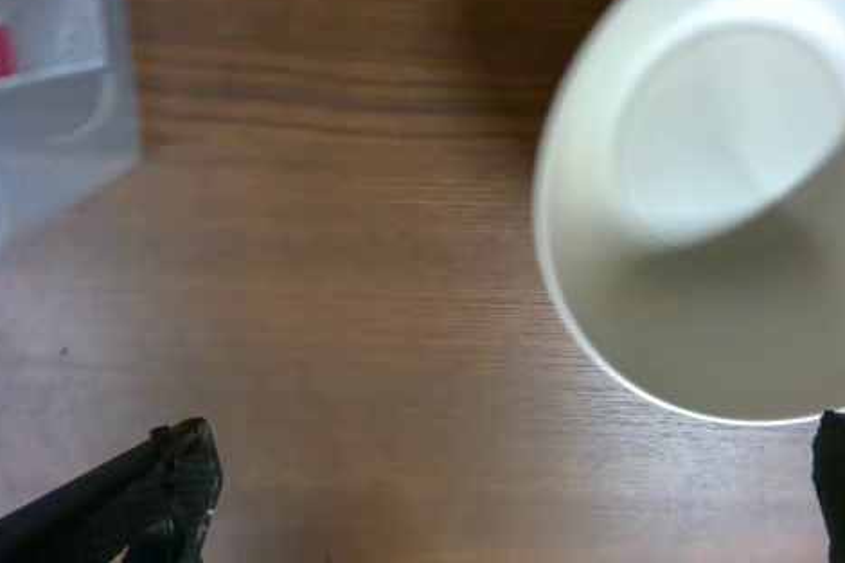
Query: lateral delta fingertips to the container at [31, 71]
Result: Should be 123 mm left.
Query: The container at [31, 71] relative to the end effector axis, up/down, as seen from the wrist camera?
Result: You need 48 mm up.
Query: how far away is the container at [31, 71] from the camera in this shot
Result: Estimated at 151 mm.
